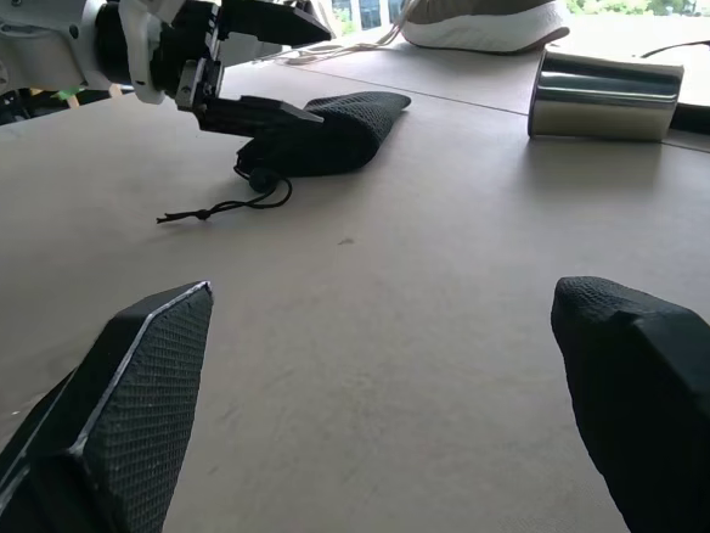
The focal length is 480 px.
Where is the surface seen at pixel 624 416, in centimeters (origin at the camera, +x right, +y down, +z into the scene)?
(4.0, 2.3, 7.3)

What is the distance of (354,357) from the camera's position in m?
0.197

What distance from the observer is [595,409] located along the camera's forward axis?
82mm

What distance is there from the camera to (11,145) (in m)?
0.553

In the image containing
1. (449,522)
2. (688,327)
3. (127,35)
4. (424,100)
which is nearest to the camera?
(688,327)

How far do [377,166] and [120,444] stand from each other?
0.318 meters

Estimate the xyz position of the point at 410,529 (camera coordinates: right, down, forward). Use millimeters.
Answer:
(16, 75, 137)

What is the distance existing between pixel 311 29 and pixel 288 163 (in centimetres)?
9.2

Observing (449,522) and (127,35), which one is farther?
(127,35)

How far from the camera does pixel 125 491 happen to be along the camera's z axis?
61 millimetres

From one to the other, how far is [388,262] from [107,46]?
22.5 centimetres

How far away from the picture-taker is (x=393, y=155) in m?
0.372

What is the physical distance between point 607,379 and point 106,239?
12.47 inches

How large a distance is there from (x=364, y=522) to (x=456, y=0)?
2.063 feet

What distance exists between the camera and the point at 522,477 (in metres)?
0.146

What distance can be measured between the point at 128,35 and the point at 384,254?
0.656 ft

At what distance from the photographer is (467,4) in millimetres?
595

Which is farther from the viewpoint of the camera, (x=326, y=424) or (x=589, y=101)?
(x=589, y=101)

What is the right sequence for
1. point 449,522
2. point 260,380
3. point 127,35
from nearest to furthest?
point 449,522, point 260,380, point 127,35

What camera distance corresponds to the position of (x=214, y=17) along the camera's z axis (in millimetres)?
293

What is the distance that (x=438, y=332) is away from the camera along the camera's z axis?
0.202m

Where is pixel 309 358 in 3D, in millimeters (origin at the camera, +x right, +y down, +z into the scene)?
(-19, 38, 199)

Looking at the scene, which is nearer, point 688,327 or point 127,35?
point 688,327
